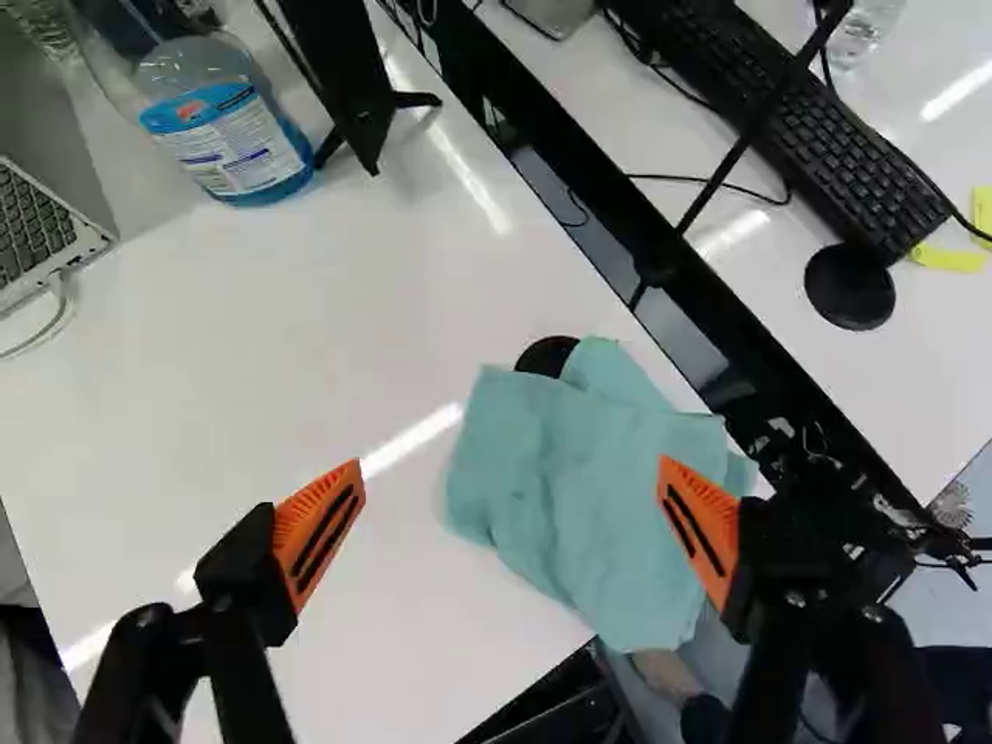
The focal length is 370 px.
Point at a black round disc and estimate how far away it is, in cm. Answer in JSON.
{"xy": [848, 287], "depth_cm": 34.0}
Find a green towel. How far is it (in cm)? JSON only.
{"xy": [552, 476], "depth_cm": 28.8}
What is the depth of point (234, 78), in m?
0.279
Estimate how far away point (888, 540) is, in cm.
68.8
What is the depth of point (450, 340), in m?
0.348
